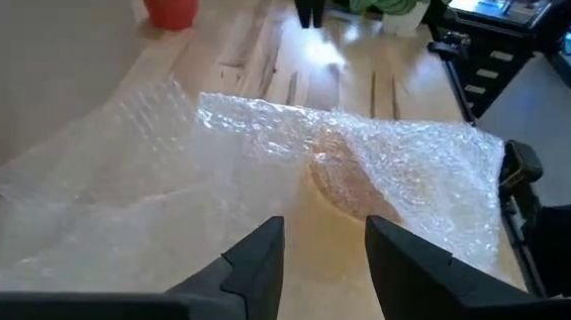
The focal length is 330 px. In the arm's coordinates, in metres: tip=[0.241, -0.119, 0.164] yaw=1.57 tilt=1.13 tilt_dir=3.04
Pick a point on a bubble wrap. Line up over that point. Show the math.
Bubble wrap: pixel (112, 210)
Where the gripper would land: below the image
Offset right in the image ≈ -0.131 m
Offset up in the image ≈ 0.115 m
Image right, in the arm's axes = (cos(yaw), sin(yaw)) = (cos(1.57), sin(1.57)) = (0.001, 1.000)
Image up, in the arm's axes = (-sin(yaw), cos(yaw)) = (-1.000, 0.001)
Move = offset right × image right + offset up × image up = -0.131 × (0.001, 1.000) + 0.115 × (-1.000, 0.001) = (-0.115, -0.131) m
New position = tip + move = (0.241, -0.119) + (-0.115, -0.131) = (0.126, -0.250) m
Length of the move = √((-0.115)² + (-0.131)²) = 0.174 m
Lined up already (within 0.02 m)? 0.174 ≥ 0.02, so no
